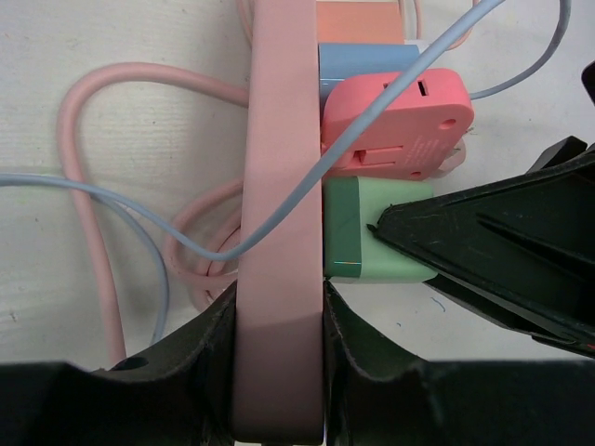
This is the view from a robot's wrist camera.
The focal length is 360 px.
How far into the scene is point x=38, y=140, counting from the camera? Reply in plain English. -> That's 6.2 in.
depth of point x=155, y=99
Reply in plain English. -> Somewhere near 7.1 in.
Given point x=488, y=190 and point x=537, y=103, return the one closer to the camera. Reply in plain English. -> Point x=488, y=190.
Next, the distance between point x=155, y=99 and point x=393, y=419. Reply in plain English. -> That's roughly 7.1 in.
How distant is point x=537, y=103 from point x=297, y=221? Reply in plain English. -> roughly 13.1 in
